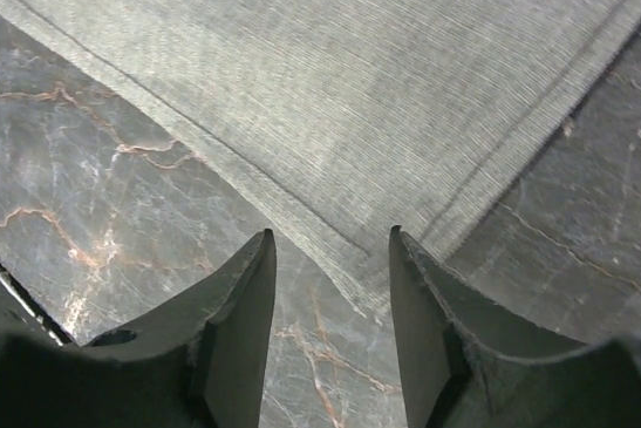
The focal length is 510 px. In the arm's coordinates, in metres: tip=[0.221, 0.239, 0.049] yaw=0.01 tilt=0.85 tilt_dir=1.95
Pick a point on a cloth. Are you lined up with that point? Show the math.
Cloth: pixel (366, 45)
Spot straight below the gripper: (377, 217)
Error right in the image: about -0.004 m
Error up in the image: about 0.062 m
Image right, in the arm's axes = (cos(yaw), sin(yaw)) = (cos(0.01), sin(0.01)) = (1.000, 0.010)
Image up, in the arm's axes = (-sin(yaw), cos(yaw)) = (-0.010, 1.000)
Move = error right * image right + error up * image up = -0.004 * (1.000, 0.010) + 0.062 * (-0.010, 1.000) = (-0.005, 0.062) m
New position = tip + move = (0.221, 0.239) + (-0.005, 0.062) = (0.216, 0.301) m
Length of the move = sqrt((-0.005)^2 + 0.062^2) = 0.062 m
Lined up (within 0.02 m)? 0.062 >= 0.02, so no
